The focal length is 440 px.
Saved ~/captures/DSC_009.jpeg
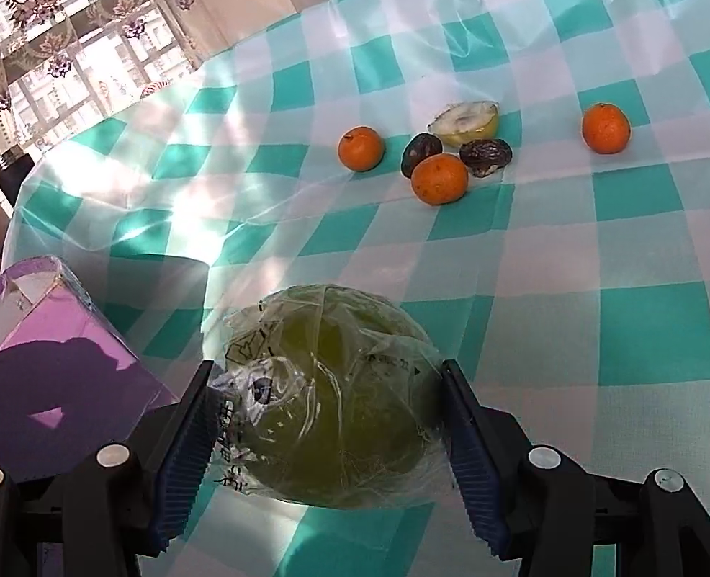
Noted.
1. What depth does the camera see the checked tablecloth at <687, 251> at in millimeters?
About 183 mm.
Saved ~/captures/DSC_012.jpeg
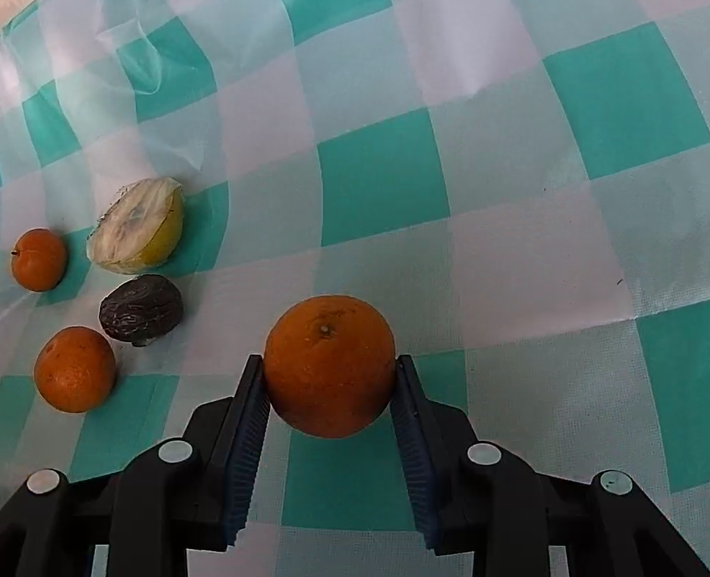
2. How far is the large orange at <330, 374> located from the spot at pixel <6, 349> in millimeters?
About 278 mm.
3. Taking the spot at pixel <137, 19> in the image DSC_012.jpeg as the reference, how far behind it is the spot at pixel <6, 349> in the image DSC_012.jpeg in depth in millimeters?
About 33 mm.
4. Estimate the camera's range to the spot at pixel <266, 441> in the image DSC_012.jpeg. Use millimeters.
About 142 mm.
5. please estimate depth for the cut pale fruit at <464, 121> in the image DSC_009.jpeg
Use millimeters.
About 351 mm.
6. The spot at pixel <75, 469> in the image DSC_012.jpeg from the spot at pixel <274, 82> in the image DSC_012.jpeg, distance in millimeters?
About 217 mm.
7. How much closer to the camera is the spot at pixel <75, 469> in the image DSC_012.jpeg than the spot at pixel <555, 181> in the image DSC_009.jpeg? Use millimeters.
120 mm.
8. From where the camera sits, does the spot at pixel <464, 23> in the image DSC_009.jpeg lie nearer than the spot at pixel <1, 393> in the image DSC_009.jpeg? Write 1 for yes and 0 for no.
0
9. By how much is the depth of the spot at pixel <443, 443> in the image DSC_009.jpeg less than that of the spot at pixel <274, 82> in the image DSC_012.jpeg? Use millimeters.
111 mm.
